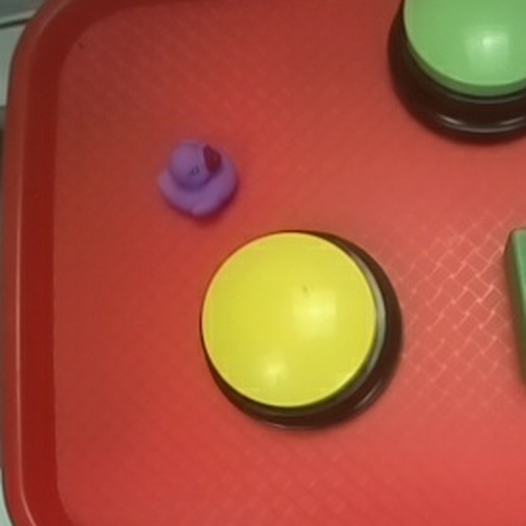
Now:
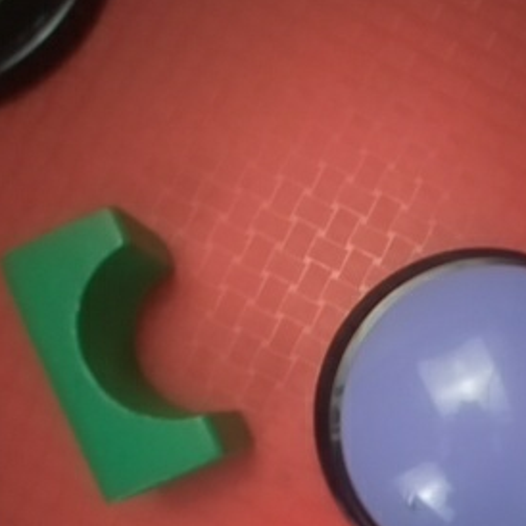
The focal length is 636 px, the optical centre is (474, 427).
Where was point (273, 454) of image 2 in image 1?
out of view
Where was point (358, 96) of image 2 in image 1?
out of view
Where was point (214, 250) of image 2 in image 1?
out of view
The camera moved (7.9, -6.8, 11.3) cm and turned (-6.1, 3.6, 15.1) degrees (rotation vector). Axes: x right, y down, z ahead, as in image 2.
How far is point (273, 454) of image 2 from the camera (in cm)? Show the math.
Same point in image 1: out of view, so can't triangulate
Depth ~ 16.8 cm
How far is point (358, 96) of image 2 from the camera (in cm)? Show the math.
Same point in image 1: out of view, so can't triangulate
Depth ~ 16.6 cm
